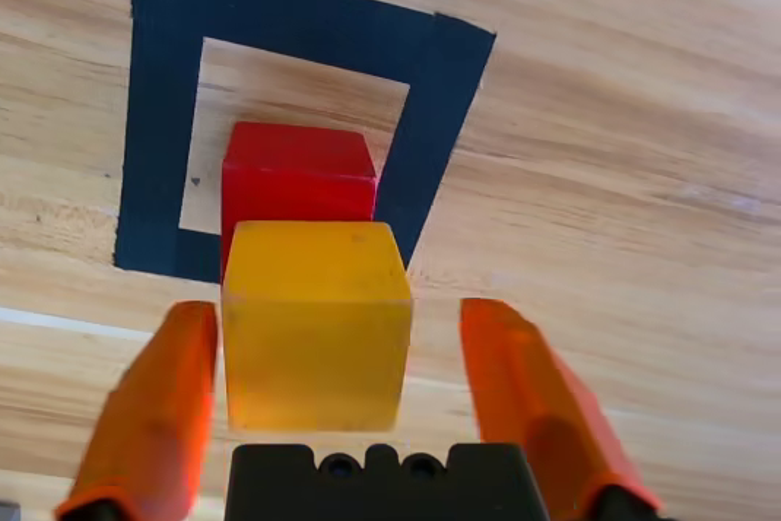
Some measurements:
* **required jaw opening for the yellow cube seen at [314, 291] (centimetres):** 3.9
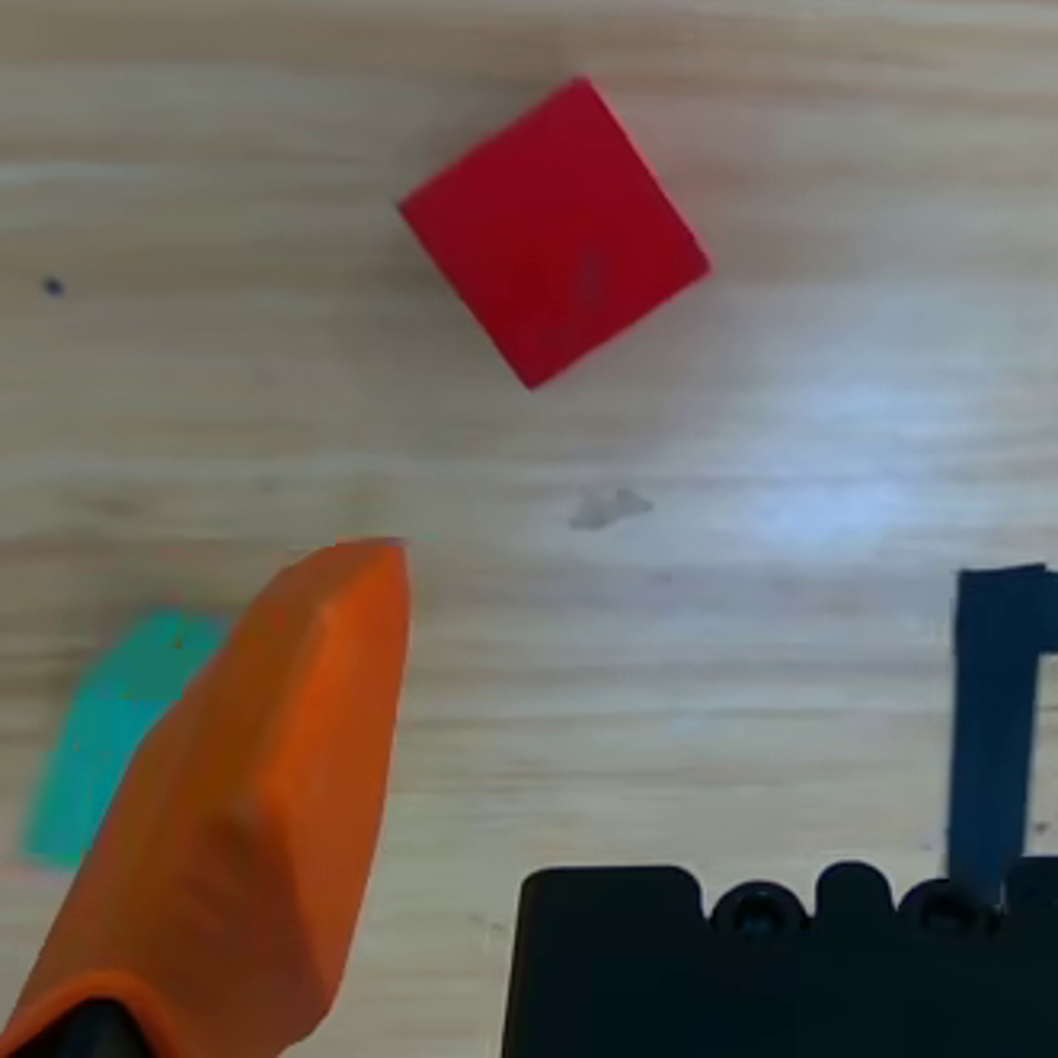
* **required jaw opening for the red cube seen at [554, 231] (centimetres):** 3.9
